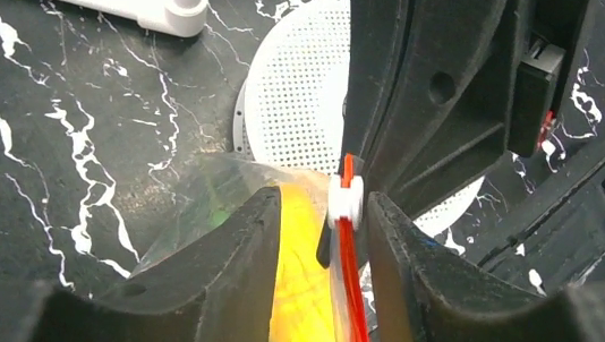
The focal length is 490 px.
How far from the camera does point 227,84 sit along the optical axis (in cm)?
40.8

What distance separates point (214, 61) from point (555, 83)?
30.8 cm

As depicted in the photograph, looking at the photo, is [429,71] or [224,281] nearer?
[224,281]

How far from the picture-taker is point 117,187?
0.372 metres

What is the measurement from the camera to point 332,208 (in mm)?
161

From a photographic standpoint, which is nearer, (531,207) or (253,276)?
(253,276)

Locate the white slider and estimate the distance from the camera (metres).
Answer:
(346, 199), 0.159 metres

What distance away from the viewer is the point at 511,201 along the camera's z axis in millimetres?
460

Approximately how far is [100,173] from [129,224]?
44mm

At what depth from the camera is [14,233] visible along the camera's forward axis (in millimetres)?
350

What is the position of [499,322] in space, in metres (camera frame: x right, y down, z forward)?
(0.016, 0.013, 0.040)

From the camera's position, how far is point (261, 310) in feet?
0.318

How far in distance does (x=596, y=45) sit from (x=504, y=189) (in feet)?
0.726

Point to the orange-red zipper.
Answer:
(350, 301)

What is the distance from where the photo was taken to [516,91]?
0.511ft

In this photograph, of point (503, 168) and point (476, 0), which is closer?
point (476, 0)

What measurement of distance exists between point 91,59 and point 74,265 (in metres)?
0.155

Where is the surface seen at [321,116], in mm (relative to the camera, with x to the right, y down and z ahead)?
(14, -40, 352)

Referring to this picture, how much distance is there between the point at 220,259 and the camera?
0.298ft
